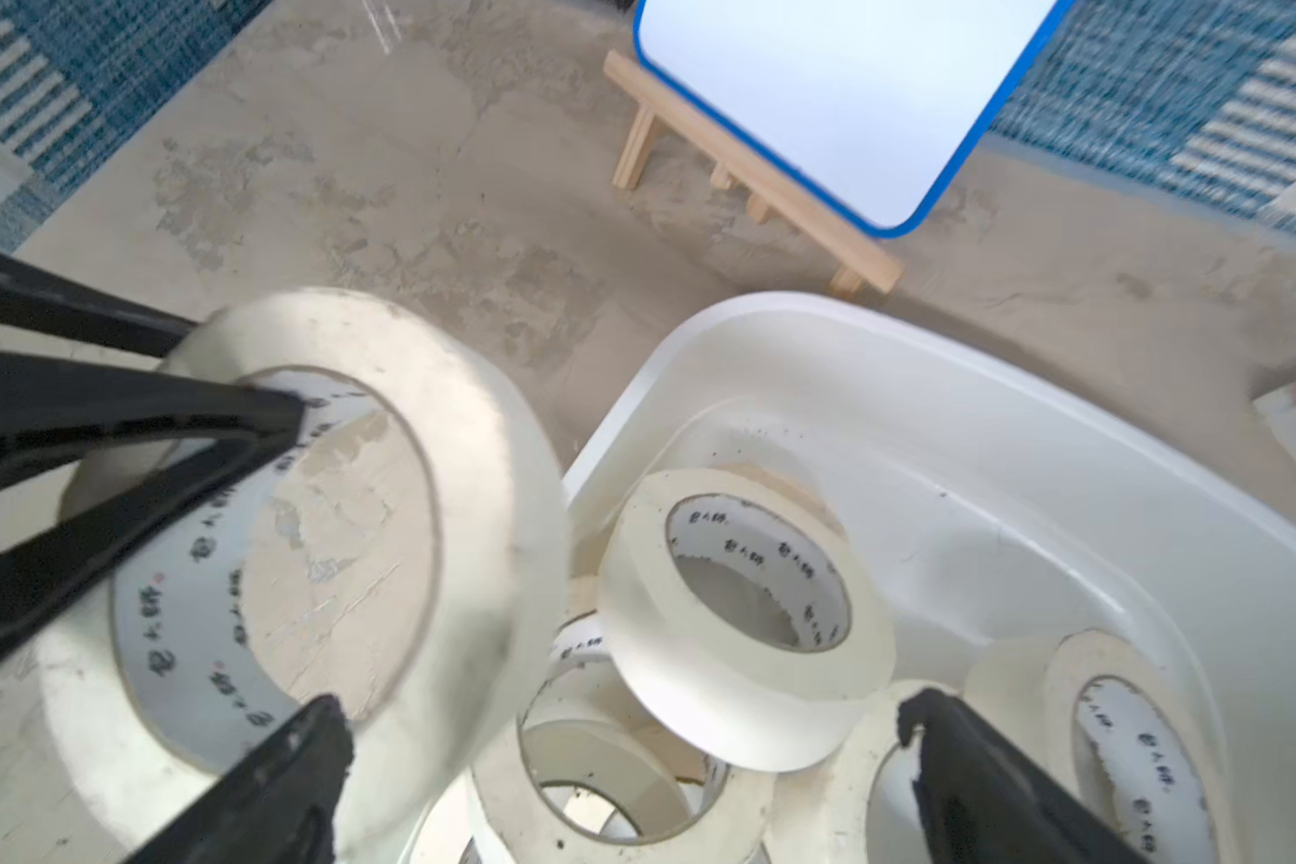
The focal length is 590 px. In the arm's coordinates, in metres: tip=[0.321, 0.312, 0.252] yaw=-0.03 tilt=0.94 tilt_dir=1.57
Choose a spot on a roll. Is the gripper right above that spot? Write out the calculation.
Roll: pixel (762, 700)
Where the gripper would land: (649, 728)
Gap right in the picture ≈ 0.038 m
Gap up in the picture ≈ 0.009 m
Picture right, in the arm's axes = (cos(yaw), sin(yaw)) = (cos(-0.03), sin(-0.03)) = (1.000, -0.030)
Picture up, in the arm's axes = (-sin(yaw), cos(yaw)) = (0.030, 1.000)
Move = gap right × picture right + gap up × picture up = 0.038 × (1.000, -0.030) + 0.009 × (0.030, 1.000) = (0.038, 0.008) m
Goal = tip + move = (0.321, 0.312) + (0.038, 0.008) = (0.359, 0.320) m
Length of the move = √(0.038² + 0.008²) = 0.039 m
Lined up (within 0.02 m)? 0.039 ≥ 0.02, so no
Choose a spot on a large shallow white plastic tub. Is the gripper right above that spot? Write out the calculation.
Large shallow white plastic tub: pixel (1023, 516)
Where the gripper would land: (649, 728)
Gap right in the picture ≈ 0.208 m
Gap up in the picture ≈ 0.101 m
Picture right, in the arm's axes = (cos(yaw), sin(yaw)) = (cos(-0.03), sin(-0.03)) = (1.000, -0.030)
Picture up, in the arm's axes = (-sin(yaw), cos(yaw)) = (0.030, 1.000)
Move = gap right × picture right + gap up × picture up = 0.208 × (1.000, -0.030) + 0.101 × (0.030, 1.000) = (0.211, 0.095) m
Goal = tip + move = (0.321, 0.312) + (0.211, 0.095) = (0.532, 0.407) m
Length of the move = √(0.211² + 0.095²) = 0.231 m
Lined up (within 0.02 m)? 0.231 ≥ 0.02, so no
